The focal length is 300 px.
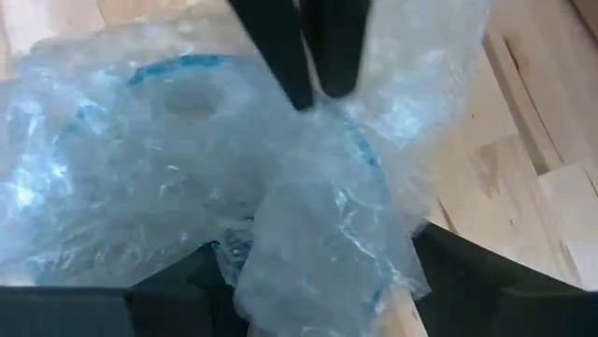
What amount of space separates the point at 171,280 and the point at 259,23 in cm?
5.1

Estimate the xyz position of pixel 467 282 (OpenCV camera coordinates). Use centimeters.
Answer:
(3.7, 2.5, 6.6)

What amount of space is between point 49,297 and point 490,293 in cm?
7.2

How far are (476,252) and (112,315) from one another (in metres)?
0.07

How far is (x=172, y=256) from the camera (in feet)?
0.35

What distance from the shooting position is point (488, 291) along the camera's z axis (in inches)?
2.37

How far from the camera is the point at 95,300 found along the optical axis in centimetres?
3.4

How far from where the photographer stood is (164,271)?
6.3 centimetres

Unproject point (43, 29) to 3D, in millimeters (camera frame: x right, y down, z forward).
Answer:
(-152, -83, 178)

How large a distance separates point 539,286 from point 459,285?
16 mm

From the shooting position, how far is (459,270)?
0.07 m

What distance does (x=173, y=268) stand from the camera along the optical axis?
0.06 metres

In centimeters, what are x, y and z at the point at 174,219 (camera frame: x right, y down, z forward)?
(-4.4, 1.8, 10.7)

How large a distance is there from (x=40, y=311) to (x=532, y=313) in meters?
0.07

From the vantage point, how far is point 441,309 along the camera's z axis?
3.01 inches

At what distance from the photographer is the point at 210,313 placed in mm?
57

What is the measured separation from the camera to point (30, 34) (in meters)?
0.18
